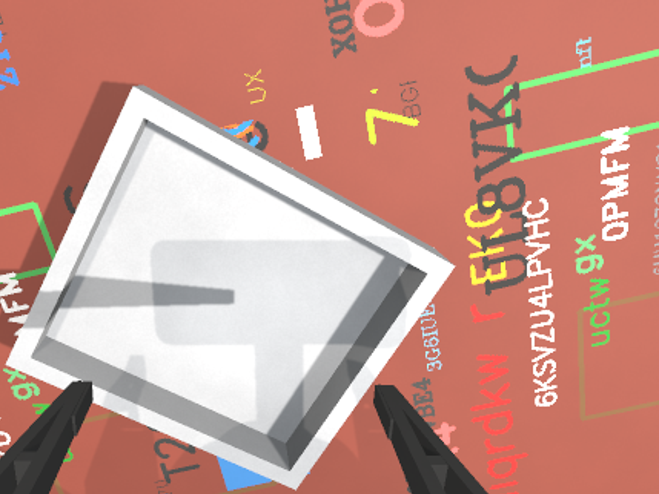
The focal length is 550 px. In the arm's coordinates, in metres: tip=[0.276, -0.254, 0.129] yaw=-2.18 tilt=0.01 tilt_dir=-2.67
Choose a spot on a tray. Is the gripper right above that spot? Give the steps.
Tray: pixel (223, 293)
Where the gripper would land: (233, 297)
Offset right in the picture ≈ -0.004 m
Offset up in the picture ≈ 0.001 m
Picture right, in the arm's axes = (cos(yaw), sin(yaw)) = (cos(-2.18), sin(-2.18)) = (-0.572, -0.820)
Picture up, in the arm's axes = (-sin(yaw), cos(yaw)) = (0.820, -0.572)
Move = offset right · picture right + offset up · picture up = -0.004 · (-0.572, -0.820) + 0.001 · (0.820, -0.572) = (0.003, 0.003) m
Goal = tip + move = (0.276, -0.254) + (0.003, 0.003) = (0.279, -0.251) m
Distance to move = √(0.003² + 0.003²) = 0.004 m
Lined up (within 0.02 m)? 0.004 < 0.02, so yes
